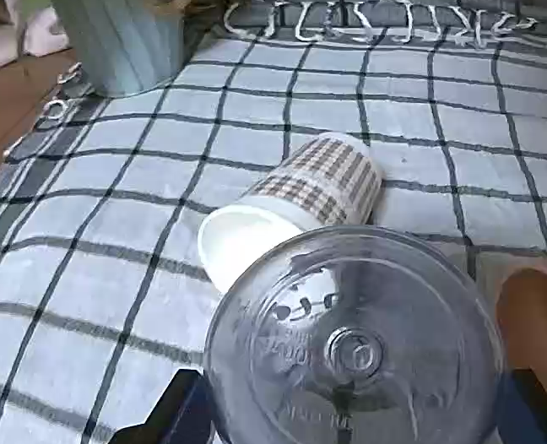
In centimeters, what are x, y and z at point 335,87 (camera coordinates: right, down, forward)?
(5.1, -11.6, 43.4)

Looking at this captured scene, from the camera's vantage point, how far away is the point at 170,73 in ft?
1.58

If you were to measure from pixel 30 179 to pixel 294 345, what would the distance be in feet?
1.14

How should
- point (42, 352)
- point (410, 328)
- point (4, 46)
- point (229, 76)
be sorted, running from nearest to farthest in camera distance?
point (410, 328), point (42, 352), point (229, 76), point (4, 46)

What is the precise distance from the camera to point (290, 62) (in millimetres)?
487

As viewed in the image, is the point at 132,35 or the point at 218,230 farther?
the point at 132,35

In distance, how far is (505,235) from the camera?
287 mm

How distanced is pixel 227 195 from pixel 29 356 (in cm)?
16.2

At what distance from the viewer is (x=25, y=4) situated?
1.132ft

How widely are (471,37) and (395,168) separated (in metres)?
0.23

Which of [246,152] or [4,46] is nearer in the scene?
[246,152]

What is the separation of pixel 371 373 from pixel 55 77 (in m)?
0.57

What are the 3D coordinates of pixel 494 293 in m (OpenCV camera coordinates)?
(0.116, 0.038, 0.255)

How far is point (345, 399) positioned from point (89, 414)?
0.18 m

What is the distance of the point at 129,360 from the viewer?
253 mm

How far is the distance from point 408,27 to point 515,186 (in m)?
0.24

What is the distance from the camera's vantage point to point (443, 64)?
1.499 ft

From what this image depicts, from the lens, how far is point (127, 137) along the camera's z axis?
41.4 cm

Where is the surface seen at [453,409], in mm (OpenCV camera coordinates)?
(36, 39, 97)

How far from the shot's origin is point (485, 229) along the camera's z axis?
29.3cm

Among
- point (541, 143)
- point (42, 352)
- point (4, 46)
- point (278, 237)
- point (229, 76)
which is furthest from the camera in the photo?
point (4, 46)

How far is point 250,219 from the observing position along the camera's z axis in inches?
8.86
